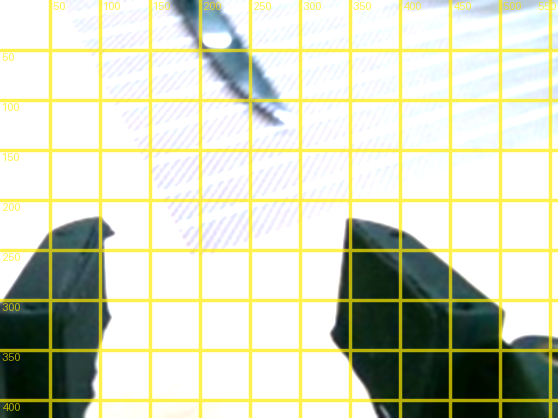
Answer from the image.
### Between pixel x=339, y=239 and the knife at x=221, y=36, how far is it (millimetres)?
94

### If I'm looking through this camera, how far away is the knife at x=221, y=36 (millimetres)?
213

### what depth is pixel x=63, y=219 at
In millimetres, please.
154

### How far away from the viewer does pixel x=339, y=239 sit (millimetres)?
177

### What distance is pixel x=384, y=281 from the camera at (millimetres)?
90

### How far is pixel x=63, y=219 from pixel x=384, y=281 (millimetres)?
103

